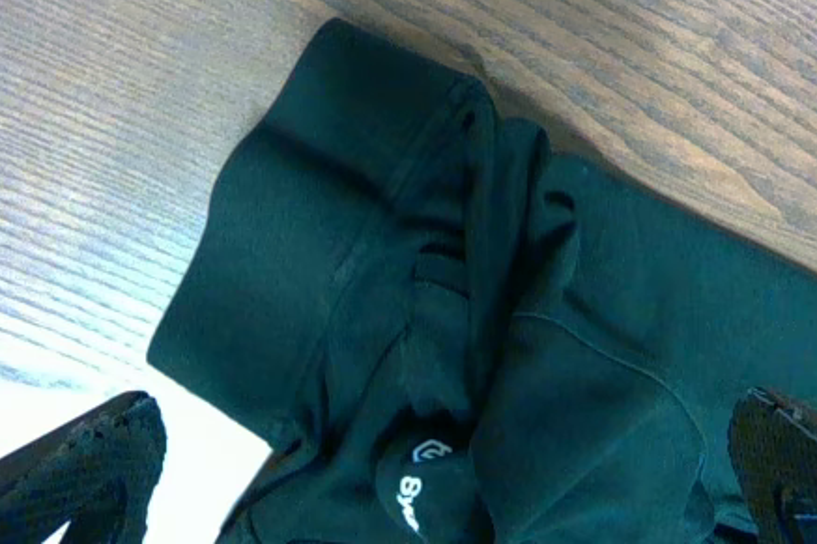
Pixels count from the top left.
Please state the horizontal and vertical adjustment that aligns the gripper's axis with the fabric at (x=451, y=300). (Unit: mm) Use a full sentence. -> The gripper should go 1 mm to the right and 75 mm down.
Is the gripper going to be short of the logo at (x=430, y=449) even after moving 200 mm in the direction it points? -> no
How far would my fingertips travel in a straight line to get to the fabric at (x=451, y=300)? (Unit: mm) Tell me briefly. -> 161 mm, roughly.
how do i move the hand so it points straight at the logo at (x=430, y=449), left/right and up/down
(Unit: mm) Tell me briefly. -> Approximately 7 mm to the left and 135 mm down.
